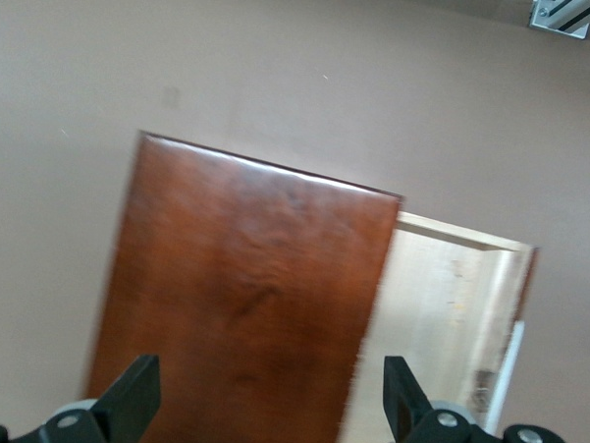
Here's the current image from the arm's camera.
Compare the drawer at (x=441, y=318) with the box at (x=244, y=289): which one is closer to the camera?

The box.

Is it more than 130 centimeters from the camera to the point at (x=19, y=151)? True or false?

False.

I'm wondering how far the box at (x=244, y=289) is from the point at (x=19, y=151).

44.5 centimeters.

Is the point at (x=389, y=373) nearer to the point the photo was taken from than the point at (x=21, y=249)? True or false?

True.

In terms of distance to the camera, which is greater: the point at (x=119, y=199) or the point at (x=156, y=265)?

The point at (x=119, y=199).

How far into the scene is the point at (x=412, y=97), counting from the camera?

56.2 centimeters.

